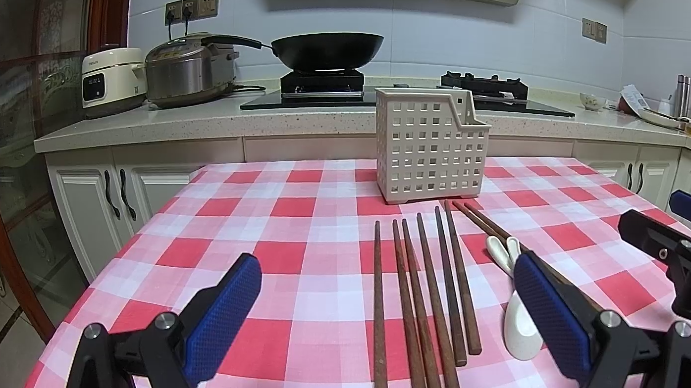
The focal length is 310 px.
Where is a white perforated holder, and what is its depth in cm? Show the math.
Pixel: (432, 142)
Edges: (433, 88), (433, 198)
Size in pixels = 198 - 88 = 110 px
True size ≈ 14.8 cm
Depth = focal length × true size / size in pixels = 310 × 14.8 / 110 = 41.7 cm
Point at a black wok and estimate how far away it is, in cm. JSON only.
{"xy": [319, 51], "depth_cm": 67.7}
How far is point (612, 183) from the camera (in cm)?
49.4
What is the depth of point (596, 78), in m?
1.20
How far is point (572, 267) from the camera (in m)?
0.27
